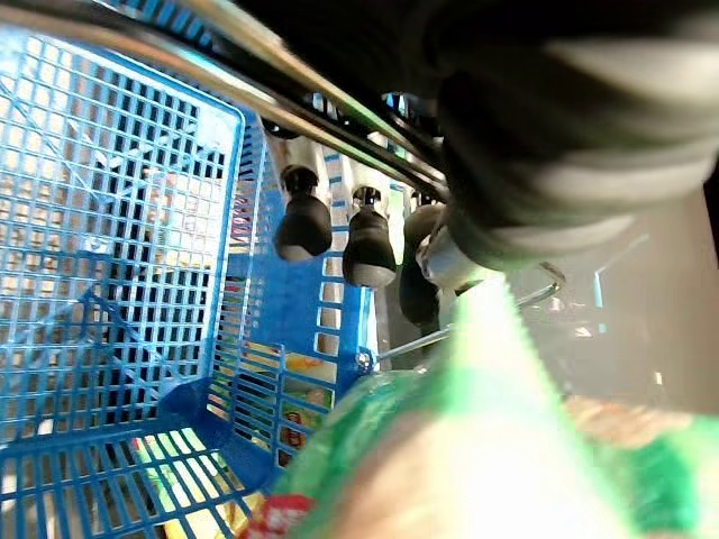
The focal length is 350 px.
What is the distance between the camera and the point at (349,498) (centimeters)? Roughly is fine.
Approx. 10 cm.

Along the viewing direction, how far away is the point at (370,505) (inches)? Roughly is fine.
Approx. 4 in.

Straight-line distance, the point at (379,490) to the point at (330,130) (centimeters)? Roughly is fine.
Approx. 9 cm.

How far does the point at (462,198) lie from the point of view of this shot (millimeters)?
Approx. 71 mm.

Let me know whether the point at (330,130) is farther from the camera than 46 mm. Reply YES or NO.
YES.

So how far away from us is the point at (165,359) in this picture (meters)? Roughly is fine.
Approx. 0.35 m.

